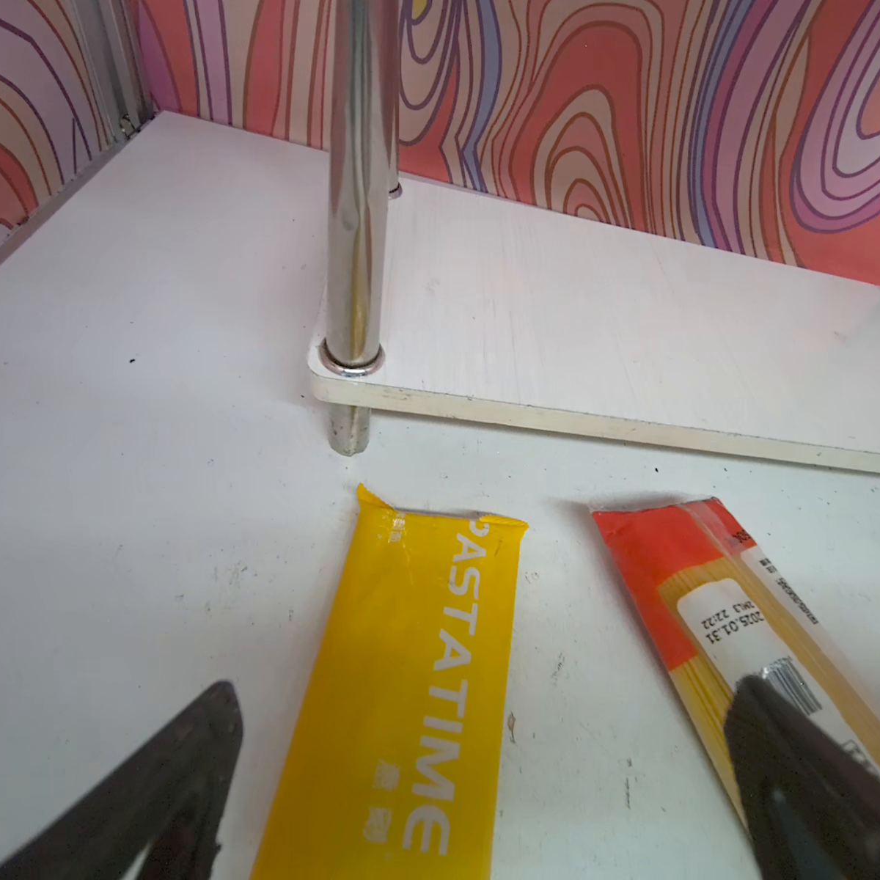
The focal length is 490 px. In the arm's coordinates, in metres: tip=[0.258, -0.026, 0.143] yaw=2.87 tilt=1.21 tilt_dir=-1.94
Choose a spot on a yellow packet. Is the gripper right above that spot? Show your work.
Yellow packet: at (385, 798)
Spot straight below the gripper: (398, 805)
Error right in the picture ~ -0.005 m
Error up in the picture ~ 0.002 m
Picture right, in the arm's axes = (cos(yaw), sin(yaw)) = (cos(2.87), sin(2.87)) = (-0.963, 0.268)
Picture up, in the arm's axes = (-sin(yaw), cos(yaw)) = (-0.268, -0.963)
Move = error right * picture right + error up * picture up = -0.005 * (-0.963, 0.268) + 0.002 * (-0.268, -0.963) = (0.004, -0.003) m
Goal = tip + move = (0.258, -0.026) + (0.004, -0.003) = (0.262, -0.029) m
Distance to move = sqrt(0.004**2 + (-0.003)**2) = 0.005 m
Lined up (within 0.02 m)? 0.005 < 0.02, so yes
